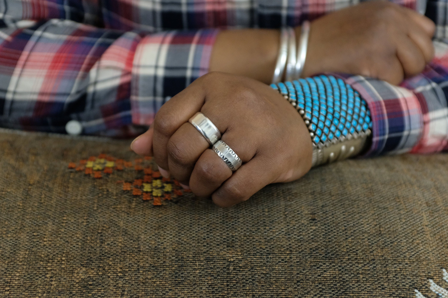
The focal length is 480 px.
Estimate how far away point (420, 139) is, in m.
0.39
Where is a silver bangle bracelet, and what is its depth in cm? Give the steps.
Position in the image: (302, 48)
Edge pixels: (297, 78), (307, 20)
Apparent size = √((307 − 297)² + (78 − 20)²) = 59 px
Actual size ≈ 5.0 cm
Distance from the camera = focal length × actual size ÷ apparent size = 480 × 5.0 ÷ 59 = 40.7 cm
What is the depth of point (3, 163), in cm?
34.0
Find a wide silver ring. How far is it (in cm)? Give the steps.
Position in the image: (205, 127)
Edge pixels: (194, 114), (217, 141)
Apparent size = √((217 − 194)² + (141 − 114)²) = 35 px
Actual size ≈ 2.2 cm
Distance from the camera = focal length × actual size ÷ apparent size = 480 × 2.2 ÷ 35 = 30.2 cm
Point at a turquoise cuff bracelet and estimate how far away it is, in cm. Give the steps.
Position in the image: (329, 116)
Edge pixels: (300, 79), (358, 153)
Apparent size = √((358 − 300)² + (153 − 79)²) = 94 px
Actual size ≈ 7.0 cm
Distance from the camera = focal length × actual size ÷ apparent size = 480 × 7.0 ÷ 94 = 35.7 cm
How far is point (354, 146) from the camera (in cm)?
36.8
